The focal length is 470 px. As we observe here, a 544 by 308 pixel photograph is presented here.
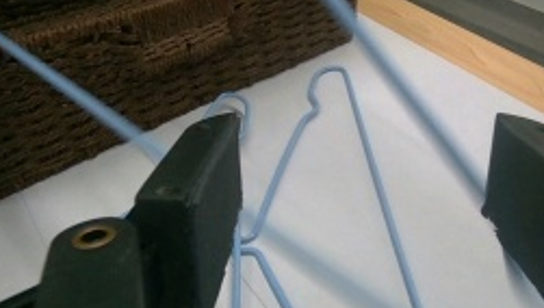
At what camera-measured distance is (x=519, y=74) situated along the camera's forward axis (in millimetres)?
475

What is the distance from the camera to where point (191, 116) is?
0.43 meters

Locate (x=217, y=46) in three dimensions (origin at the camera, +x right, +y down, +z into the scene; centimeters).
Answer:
(-4.5, -9.2, 40.4)

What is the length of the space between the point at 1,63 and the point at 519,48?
1.67m

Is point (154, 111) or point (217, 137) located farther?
point (154, 111)

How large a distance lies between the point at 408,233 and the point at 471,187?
2.64 inches

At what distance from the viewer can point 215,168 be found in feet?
0.27

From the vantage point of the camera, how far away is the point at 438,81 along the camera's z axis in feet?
1.45

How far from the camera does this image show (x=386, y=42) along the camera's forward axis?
1.618 ft

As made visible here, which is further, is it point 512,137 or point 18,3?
point 18,3

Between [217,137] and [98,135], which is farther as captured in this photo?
[98,135]

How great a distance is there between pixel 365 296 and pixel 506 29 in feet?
5.53

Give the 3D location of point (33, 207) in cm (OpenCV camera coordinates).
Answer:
(-17.2, 3.8, 36.5)

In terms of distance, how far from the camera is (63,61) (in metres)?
0.34

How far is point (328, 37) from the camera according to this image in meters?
0.47

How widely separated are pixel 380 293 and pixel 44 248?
0.23 metres

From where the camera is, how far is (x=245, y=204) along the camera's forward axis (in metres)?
0.35
